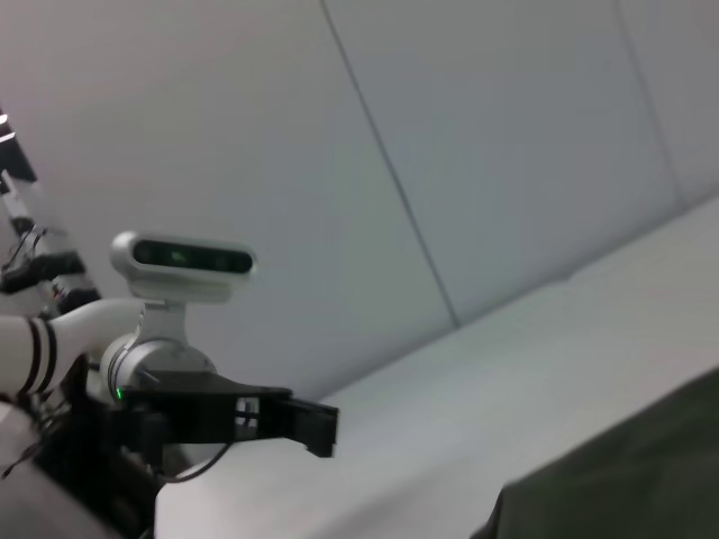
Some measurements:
For this image, determine the depth of the shirt @ (629, 477).
=> Estimated at 46.9 cm.
Judging from the image, how far is the spot at (189, 67) from the shirt @ (629, 477)?
=> 63.6 cm or so.
So how far away from us is the spot at (398, 281) in this picture?
=> Roughly 91.2 cm.
